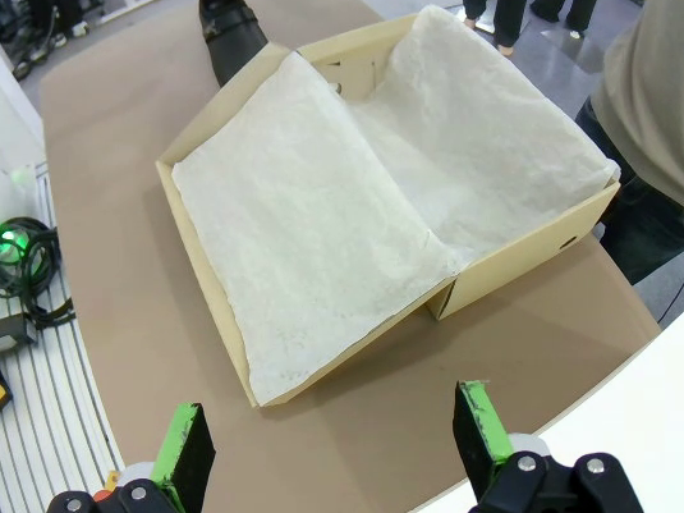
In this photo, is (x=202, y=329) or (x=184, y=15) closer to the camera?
(x=202, y=329)

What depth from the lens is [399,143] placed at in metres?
0.583

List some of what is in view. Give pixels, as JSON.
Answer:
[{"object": "box", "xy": [517, 261]}]

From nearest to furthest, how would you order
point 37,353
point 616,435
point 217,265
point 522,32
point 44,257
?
point 616,435 → point 217,265 → point 37,353 → point 44,257 → point 522,32

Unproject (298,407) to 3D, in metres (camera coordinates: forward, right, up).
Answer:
(0.436, -0.043, -0.148)

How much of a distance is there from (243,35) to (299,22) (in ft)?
0.519

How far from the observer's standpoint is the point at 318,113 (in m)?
0.467

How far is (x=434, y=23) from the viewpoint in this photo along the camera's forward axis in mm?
551

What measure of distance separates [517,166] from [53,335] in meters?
0.712

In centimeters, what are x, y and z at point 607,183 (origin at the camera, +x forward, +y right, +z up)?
(43.3, 28.3, 8.0)

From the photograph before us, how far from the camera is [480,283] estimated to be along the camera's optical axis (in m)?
0.430

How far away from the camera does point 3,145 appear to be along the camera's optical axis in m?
1.527

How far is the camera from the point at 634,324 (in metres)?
0.455

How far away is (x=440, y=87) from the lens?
0.545 metres

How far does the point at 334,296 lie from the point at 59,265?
0.547 metres

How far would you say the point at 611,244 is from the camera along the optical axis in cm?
74.8

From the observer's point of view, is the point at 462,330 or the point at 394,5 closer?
the point at 462,330

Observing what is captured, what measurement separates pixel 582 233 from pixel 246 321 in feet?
1.278
